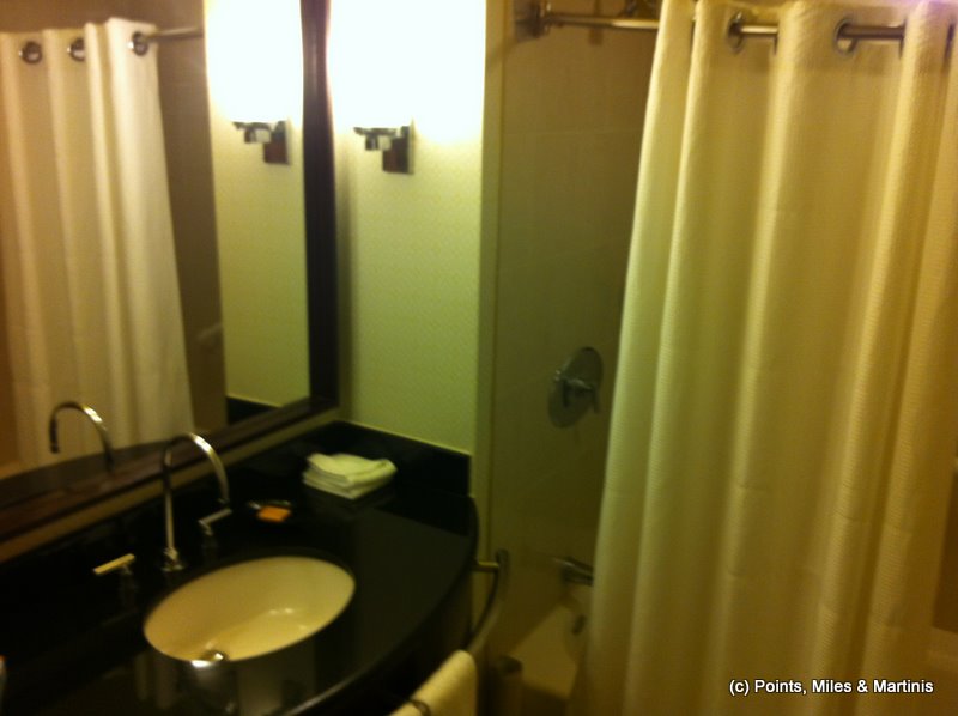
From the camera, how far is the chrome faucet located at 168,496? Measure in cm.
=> 197.9 cm
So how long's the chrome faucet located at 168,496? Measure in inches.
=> 8.7 in
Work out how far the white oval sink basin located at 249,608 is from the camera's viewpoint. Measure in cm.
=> 204.3 cm
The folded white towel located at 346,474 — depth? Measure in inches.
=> 87.9 in
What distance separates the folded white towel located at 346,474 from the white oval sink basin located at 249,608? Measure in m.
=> 0.313 m
